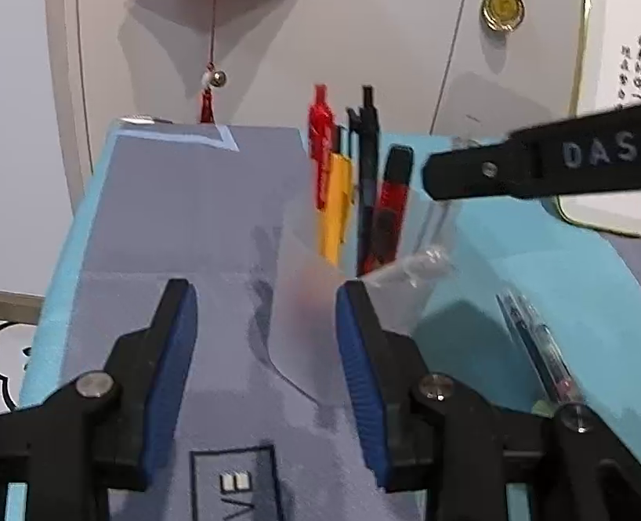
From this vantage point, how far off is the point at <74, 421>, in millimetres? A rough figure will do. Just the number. 69
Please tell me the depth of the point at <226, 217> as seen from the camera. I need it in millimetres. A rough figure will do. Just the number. 338
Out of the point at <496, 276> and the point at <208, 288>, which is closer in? point at <208, 288>
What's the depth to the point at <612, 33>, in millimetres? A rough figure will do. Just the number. 342
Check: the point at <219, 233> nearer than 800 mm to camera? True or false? true
